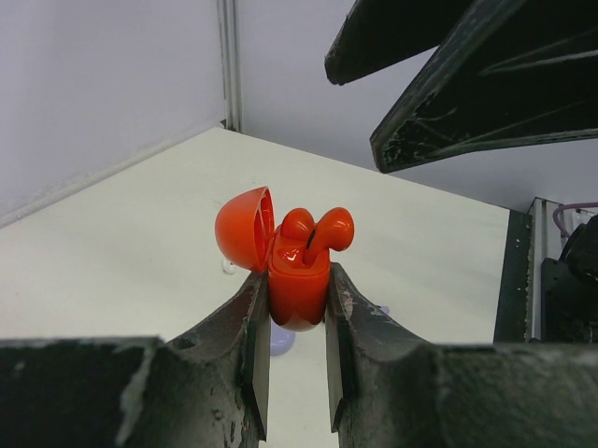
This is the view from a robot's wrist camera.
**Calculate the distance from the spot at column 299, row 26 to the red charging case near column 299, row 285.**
My estimate is 31.1 inches.

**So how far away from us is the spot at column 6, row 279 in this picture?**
18.5 inches.

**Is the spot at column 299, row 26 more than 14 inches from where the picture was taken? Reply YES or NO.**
YES

